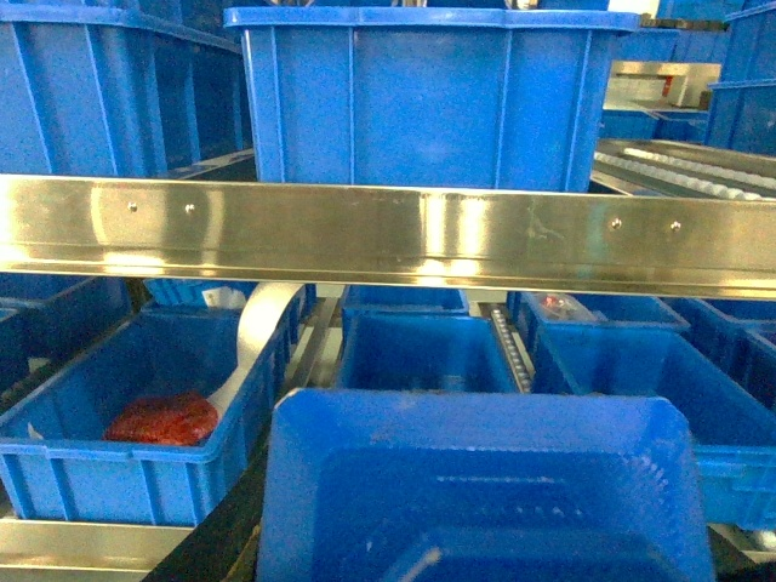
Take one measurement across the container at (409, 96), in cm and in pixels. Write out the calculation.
Physical span ≈ 31.6 cm
Opposite edges: (248, 93), (603, 101)
Span in pixels = sqrt((603 - 248)^2 + (101 - 93)^2) = 355 px
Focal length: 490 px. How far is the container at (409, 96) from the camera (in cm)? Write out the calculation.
Distance = focal length * physical span / span in pixels = 490 * 31.6 / 355 = 43.6 cm
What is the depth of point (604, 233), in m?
0.474
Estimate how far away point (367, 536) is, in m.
0.069
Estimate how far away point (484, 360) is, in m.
1.136
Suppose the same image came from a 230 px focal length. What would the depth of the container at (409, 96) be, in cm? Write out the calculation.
Distance = focal length * physical span / span in pixels = 230 * 31.6 / 355 = 20.5 cm
